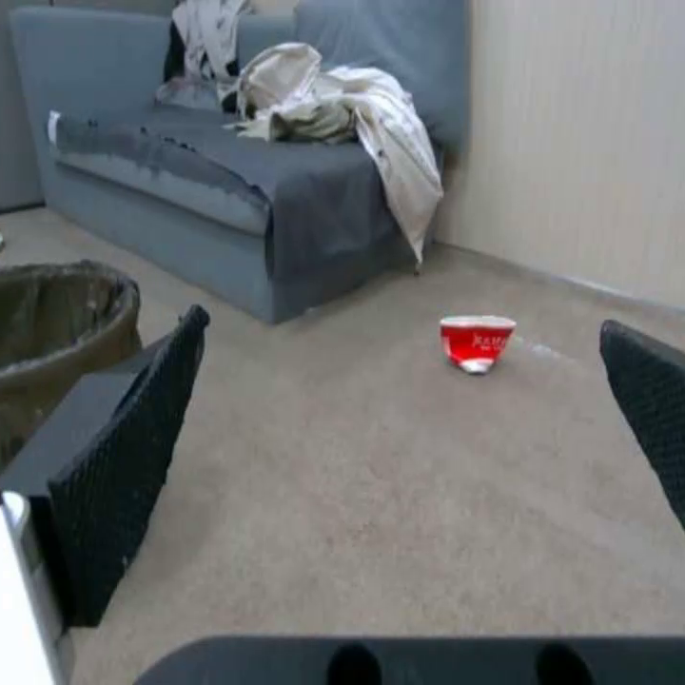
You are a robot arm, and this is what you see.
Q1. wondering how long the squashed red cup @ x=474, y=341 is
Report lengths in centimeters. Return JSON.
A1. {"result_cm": 13.3}

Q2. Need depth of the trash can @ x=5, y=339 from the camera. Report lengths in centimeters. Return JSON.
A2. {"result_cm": 60.4}

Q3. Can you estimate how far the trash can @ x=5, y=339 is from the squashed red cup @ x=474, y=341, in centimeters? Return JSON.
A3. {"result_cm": 78.6}

